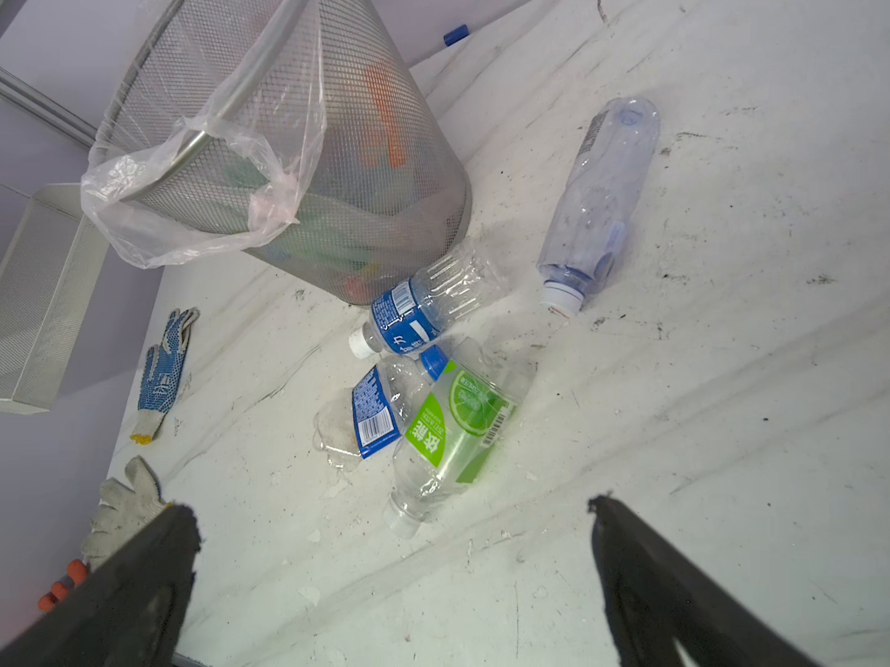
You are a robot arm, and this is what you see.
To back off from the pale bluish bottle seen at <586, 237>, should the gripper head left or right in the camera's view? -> Left.
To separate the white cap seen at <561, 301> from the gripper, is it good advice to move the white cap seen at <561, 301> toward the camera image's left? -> No.
